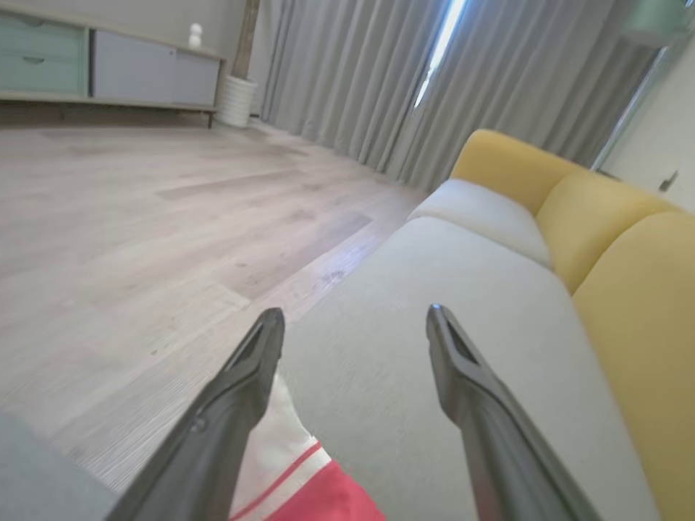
1. Of the two, the pale grey sofa seat @ (436, 289) and the jersey @ (299, 485), which is closest to the camera?
the jersey
2. What's the depth to the surface at (473, 275) (m)?
0.83 meters
3. Looking at this photo, what's the depth of the surface at (693, 435) (m)?
0.46 meters
